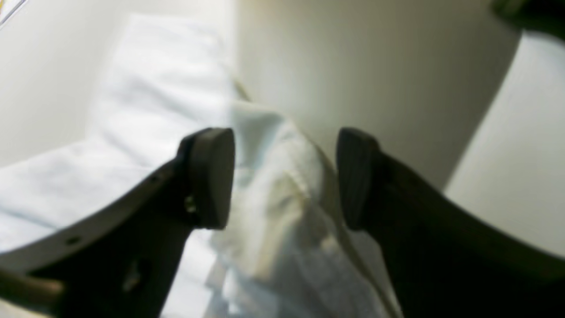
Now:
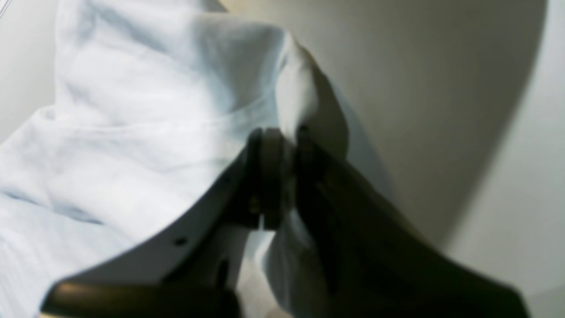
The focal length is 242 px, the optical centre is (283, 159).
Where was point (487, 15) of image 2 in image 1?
[427, 134]
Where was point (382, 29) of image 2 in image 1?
[360, 129]
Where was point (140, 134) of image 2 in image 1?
hidden
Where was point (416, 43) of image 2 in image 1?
[382, 143]
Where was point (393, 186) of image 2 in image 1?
[362, 241]
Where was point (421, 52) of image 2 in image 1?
[385, 150]
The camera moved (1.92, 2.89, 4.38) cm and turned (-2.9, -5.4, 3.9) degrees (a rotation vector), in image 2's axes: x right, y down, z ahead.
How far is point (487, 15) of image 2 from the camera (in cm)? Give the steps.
Same point in image 1: (427, 134)
Lens distortion: small
Corrected for the turn = (427, 134) rotated by (2.9, 5.4, -3.9) degrees = (458, 108)
Parallax in y = 108 - 15 = 93 px
Pixels from centre = 108 - 159 = -51 px
Depth = (focal length * move down - pixels from centre * move ahead) / parallax = (242 * 2.89 - (-51) * 4.38) / 93 = (699.38 - (-223.38)) / 93 = 922.76 / 93 = 9.9 cm
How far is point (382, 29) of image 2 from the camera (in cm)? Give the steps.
Same point in image 1: (360, 129)
Lens distortion: small
Corrected for the turn = (360, 129) rotated by (2.9, 5.4, -3.9) degrees = (384, 109)
Parallax in y = 109 - 29 = 80 px
Pixels from centre = 109 - 159 = -50 px
Depth = (focal length * move down - pixels from centre * move ahead) / parallax = (242 * 2.89 - (-50) * 4.38) / 80 = (699.38 - (-219)) / 80 = 918.38 / 80 = 11.5 cm
